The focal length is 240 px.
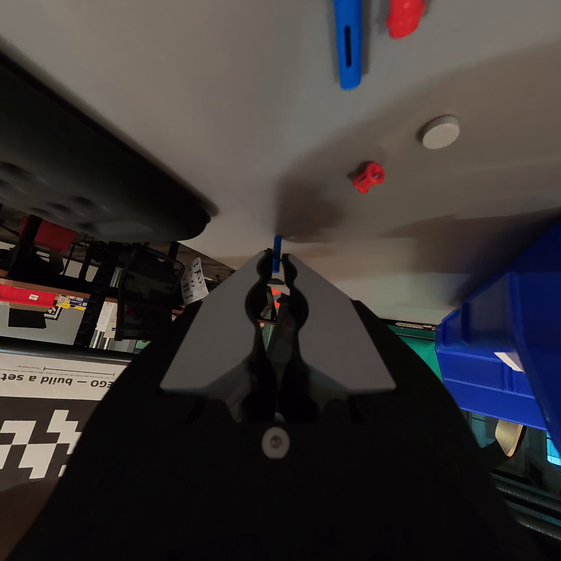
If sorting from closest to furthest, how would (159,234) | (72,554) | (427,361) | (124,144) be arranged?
(72,554) → (124,144) → (159,234) → (427,361)

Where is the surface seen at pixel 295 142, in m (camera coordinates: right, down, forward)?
(0.005, -0.045, 0.076)

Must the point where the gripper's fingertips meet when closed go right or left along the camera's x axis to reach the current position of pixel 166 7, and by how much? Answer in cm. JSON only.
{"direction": "left", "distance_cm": 2.2}

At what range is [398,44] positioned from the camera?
47 millimetres

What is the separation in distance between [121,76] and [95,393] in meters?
0.534

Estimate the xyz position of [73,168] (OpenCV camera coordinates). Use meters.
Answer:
(-0.072, -0.039, 0.082)

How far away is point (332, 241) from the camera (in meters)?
0.147

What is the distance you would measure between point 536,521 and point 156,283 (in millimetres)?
6162

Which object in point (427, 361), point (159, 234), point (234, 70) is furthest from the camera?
point (427, 361)

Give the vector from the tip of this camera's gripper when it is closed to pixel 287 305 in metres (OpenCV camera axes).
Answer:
(0.026, 0.110, 0.737)

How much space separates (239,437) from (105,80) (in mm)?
100

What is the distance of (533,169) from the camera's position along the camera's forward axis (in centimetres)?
7.0

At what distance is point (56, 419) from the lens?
402 mm

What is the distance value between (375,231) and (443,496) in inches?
4.25

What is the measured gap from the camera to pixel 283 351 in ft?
3.214

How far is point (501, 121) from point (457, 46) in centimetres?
2.5

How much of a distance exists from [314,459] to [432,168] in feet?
0.293

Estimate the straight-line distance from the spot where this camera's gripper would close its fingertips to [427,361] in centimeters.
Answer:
95.0

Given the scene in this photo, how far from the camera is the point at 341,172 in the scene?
0.086m

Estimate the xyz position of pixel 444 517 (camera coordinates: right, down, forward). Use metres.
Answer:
(0.028, 0.040, 0.040)

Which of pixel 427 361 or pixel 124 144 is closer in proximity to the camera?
pixel 124 144

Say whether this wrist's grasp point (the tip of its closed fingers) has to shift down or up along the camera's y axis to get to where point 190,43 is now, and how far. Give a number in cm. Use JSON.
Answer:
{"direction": "up", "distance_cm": 3.9}

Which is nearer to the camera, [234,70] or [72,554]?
[72,554]

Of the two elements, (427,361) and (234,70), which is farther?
(427,361)

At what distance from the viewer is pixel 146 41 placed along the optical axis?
0.180 ft

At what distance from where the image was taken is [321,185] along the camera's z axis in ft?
0.314

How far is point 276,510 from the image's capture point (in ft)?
0.134
